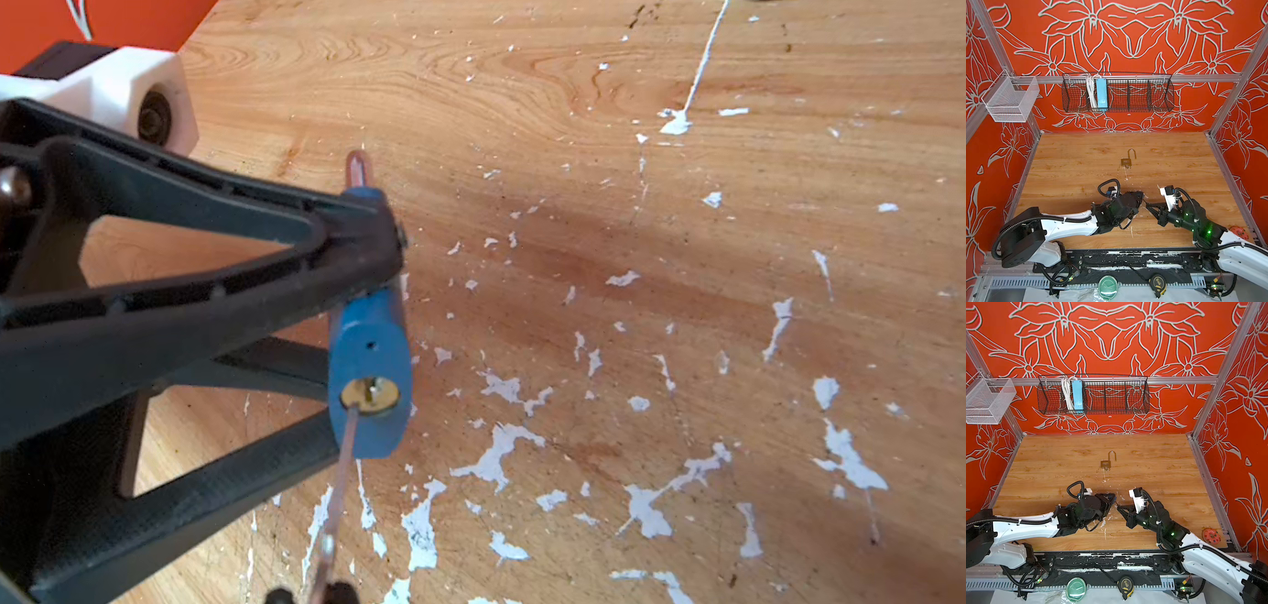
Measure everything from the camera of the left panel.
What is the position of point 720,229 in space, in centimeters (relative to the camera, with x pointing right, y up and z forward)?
(8.4, 2.7, 26.6)

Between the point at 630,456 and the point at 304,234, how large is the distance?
162 millimetres

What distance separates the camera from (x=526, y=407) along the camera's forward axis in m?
0.256

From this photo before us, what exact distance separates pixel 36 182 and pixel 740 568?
0.681ft

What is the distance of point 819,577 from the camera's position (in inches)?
7.93

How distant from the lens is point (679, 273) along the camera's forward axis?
262 mm

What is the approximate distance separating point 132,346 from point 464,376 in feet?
0.653

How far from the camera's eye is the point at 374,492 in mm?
259

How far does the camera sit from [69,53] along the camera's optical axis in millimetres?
159

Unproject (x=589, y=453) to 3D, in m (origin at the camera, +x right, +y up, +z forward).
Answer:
(0.033, -0.049, 0.238)

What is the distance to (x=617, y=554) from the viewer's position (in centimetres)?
21.9

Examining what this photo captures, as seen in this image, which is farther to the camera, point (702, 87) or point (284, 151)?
point (284, 151)

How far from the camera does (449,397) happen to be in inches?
10.61

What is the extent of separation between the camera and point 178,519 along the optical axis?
0.361 feet

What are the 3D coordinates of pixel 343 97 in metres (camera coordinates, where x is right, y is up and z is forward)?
(-0.100, 0.137, 0.424)

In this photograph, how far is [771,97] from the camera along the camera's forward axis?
0.289 meters

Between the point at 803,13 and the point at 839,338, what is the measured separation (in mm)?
148

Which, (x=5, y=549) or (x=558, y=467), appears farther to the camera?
(x=558, y=467)

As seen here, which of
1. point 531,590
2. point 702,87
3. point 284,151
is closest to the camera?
point 531,590

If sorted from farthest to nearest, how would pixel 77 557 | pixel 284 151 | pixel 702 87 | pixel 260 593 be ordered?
pixel 284 151 → pixel 702 87 → pixel 260 593 → pixel 77 557

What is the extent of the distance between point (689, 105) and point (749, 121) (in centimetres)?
2.6

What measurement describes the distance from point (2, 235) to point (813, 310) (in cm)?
23.8

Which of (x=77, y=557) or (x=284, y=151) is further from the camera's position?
(x=284, y=151)
